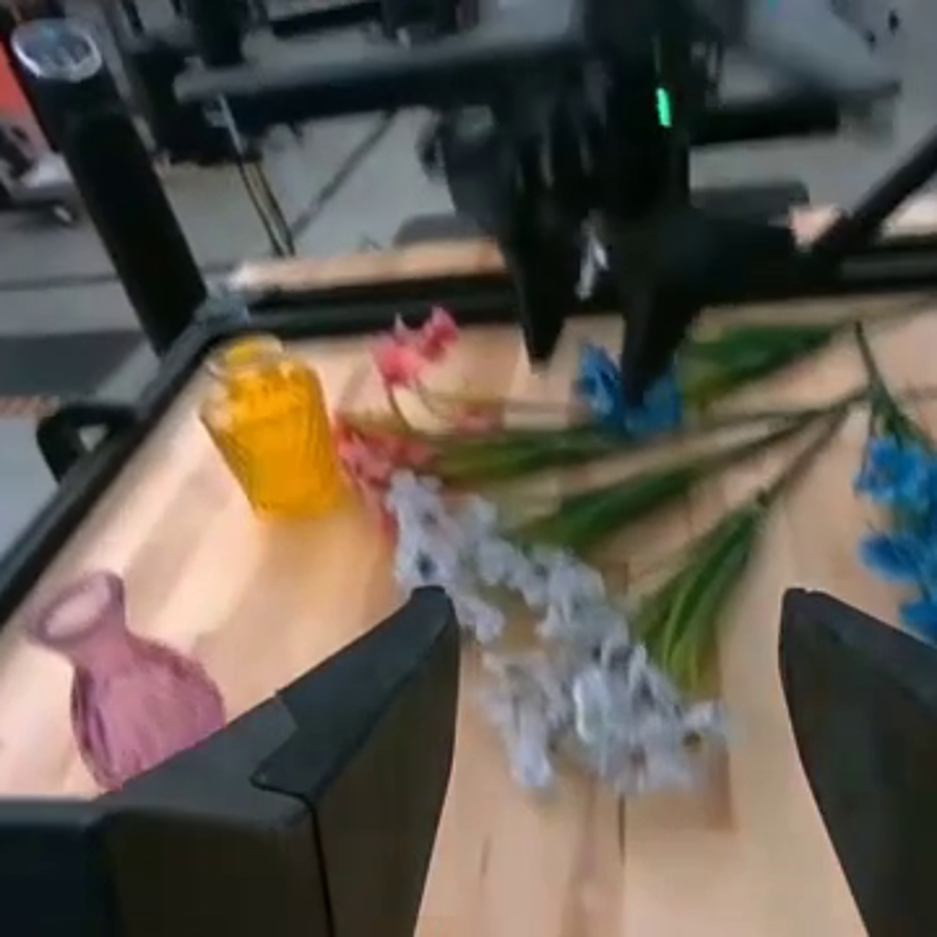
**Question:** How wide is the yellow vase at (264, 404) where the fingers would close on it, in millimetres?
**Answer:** Approximately 66 mm

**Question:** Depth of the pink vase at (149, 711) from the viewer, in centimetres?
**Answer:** Approximately 34.6 cm

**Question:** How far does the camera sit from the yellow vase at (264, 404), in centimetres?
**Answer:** Approximately 49.2 cm

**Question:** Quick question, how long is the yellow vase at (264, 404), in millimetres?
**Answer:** Approximately 111 mm

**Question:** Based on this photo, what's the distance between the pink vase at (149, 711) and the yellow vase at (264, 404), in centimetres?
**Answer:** Approximately 20.2 cm

